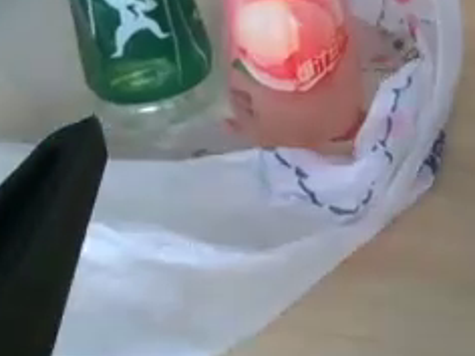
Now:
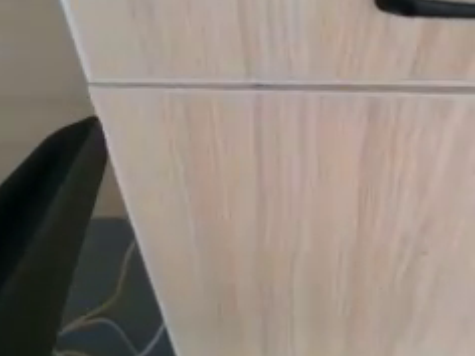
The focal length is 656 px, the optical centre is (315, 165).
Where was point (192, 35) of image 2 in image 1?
out of view
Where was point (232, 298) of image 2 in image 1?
out of view
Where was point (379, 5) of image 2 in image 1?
out of view
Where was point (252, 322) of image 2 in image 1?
out of view
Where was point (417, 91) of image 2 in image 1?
out of view
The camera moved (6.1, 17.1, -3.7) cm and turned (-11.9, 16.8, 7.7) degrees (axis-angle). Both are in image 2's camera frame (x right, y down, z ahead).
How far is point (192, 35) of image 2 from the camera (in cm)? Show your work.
Same point in image 1: out of view, so can't triangulate
Depth ~ 35.6 cm
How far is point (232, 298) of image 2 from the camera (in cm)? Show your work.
Same point in image 1: out of view, so can't triangulate
Depth ~ 61.4 cm
